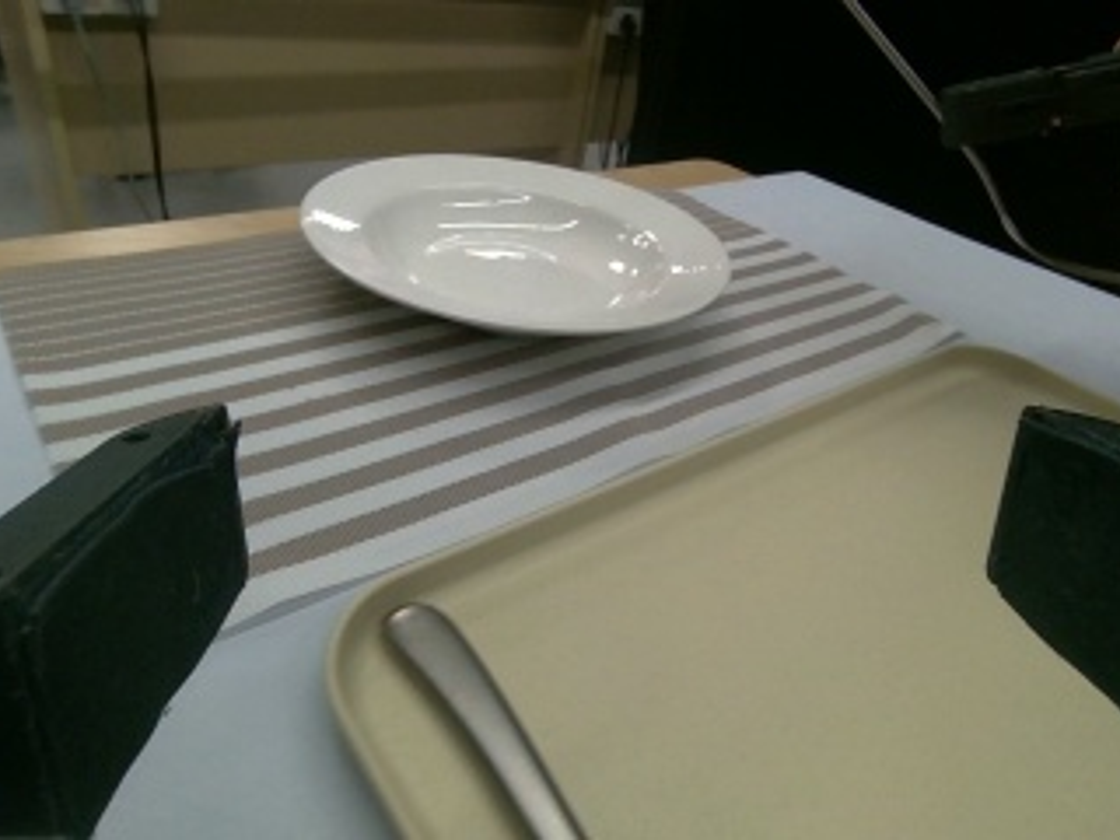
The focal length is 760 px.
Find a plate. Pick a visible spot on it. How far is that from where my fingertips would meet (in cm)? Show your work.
Where the fingertips would meet: at (603, 433), depth ~ 11.2 cm
Plate: at (516, 246), depth ~ 43.6 cm
Ahead = object depth - fingertip depth = 43.6 - 11.2 = 32.4 cm
Right of the fingertips ~ -2.1 cm
Down from the fingertips ~ -10.2 cm
Distance = sqrt(ahead**2 + right**2 + down**2) = sqrt(32.4**2 + (-2.1)**2 + (-10.2)**2) = 34.0 cm
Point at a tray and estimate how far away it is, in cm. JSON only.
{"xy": [768, 666], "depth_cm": 21.9}
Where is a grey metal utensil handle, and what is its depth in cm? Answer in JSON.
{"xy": [428, 638], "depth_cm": 20.3}
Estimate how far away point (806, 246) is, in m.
0.522
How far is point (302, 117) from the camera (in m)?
1.545
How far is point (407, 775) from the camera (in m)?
0.177
